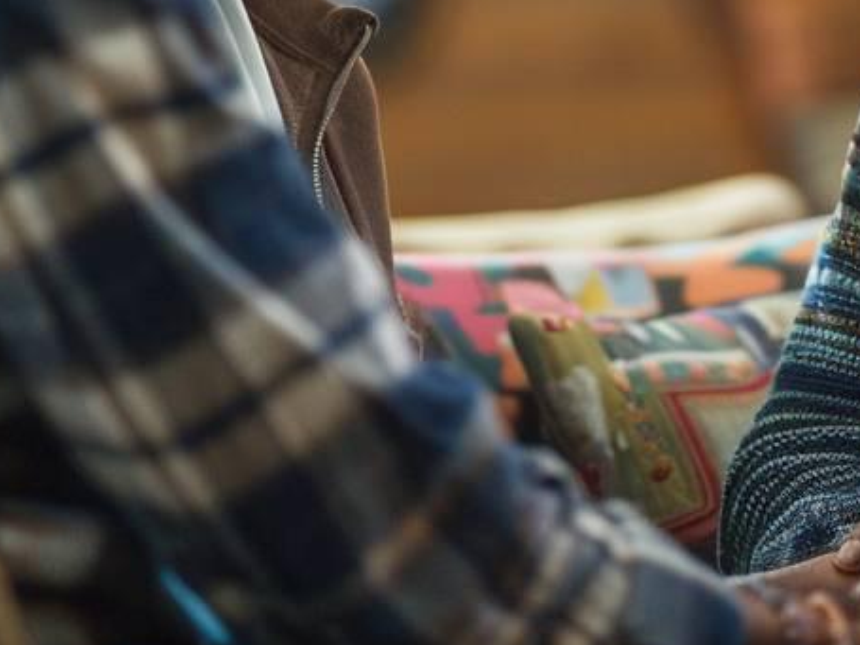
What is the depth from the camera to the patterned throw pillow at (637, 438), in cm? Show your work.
Edge pixels: (508, 323), (793, 323)
True span across the line of sight ~ 29.3 cm
Span in pixels = 793 - 508 = 285 px
Focal length ~ 3090 px
Depth = focal length * true span / span in pixels = 3090 * 29.3 / 285 = 317.7 cm
